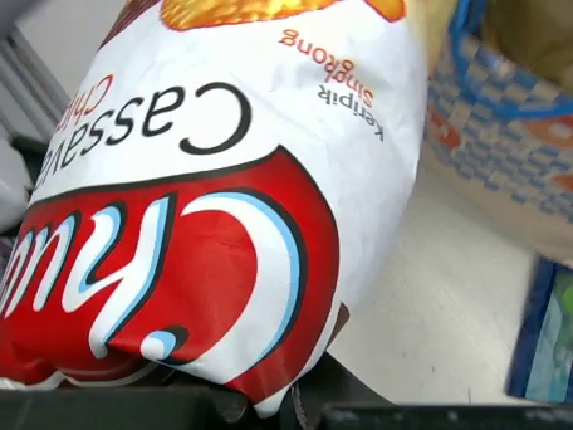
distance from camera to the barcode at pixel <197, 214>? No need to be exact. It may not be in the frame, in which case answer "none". none
Need depth of the point at <362, 33> from the camera. No need to be exact. Estimated at 117 millimetres.
Locate the Chulo bag with one point. It may not be in the frame, in which case answer "none". <205, 191>
Measure how much further back the point at <557, 384> is relative to the point at <344, 115>. No need to be exact. By about 325 millimetres.
